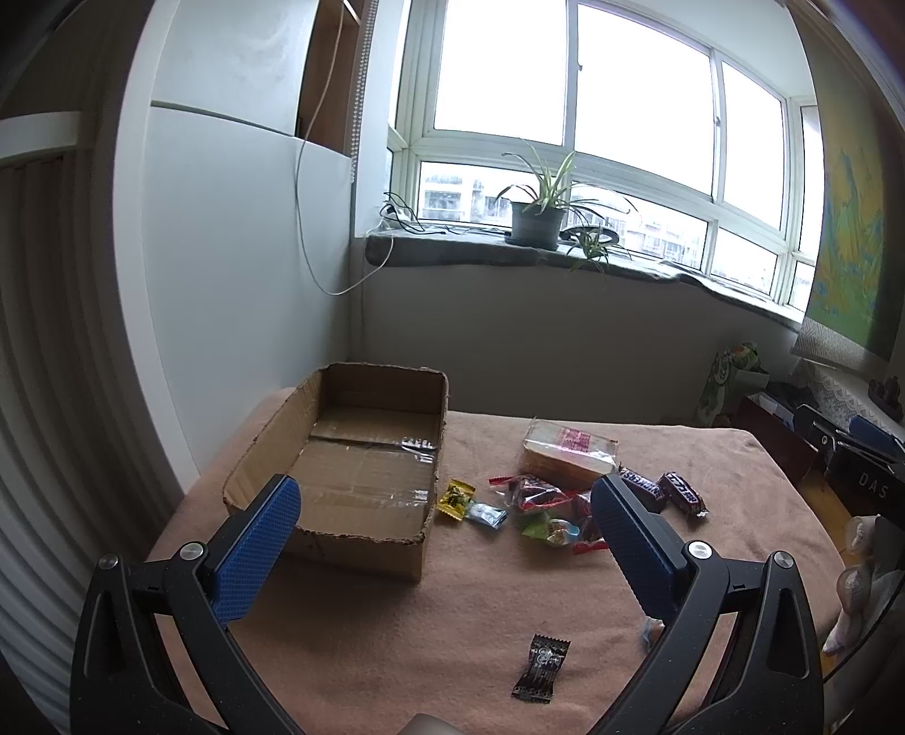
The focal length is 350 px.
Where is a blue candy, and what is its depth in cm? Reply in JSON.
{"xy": [486, 515], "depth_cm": 30.9}
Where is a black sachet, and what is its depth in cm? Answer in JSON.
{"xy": [542, 667], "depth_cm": 17.0}
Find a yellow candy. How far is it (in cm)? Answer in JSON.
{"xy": [456, 498], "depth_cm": 32.6}
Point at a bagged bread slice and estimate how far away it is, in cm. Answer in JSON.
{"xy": [568, 453], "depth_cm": 35.0}
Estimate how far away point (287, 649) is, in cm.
17.0
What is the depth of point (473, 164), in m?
1.356
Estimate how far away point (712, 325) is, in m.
0.824
